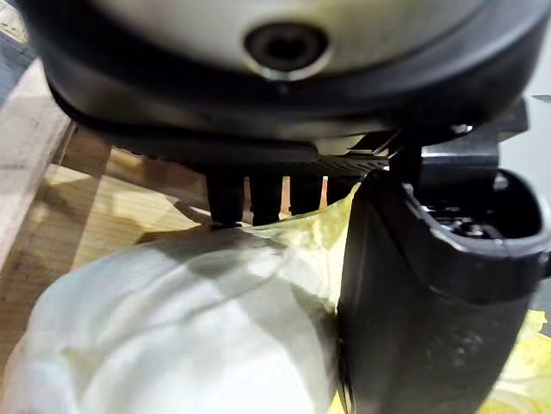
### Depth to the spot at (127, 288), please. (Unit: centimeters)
roughly 7.6 centimeters

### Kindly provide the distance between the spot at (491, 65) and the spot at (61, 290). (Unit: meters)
roughly 0.118 meters

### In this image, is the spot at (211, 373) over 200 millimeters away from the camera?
no

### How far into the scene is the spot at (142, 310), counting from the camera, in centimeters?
roughly 7.1 centimeters

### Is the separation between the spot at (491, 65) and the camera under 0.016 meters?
no

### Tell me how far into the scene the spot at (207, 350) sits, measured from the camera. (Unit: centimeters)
roughly 6.6 centimeters

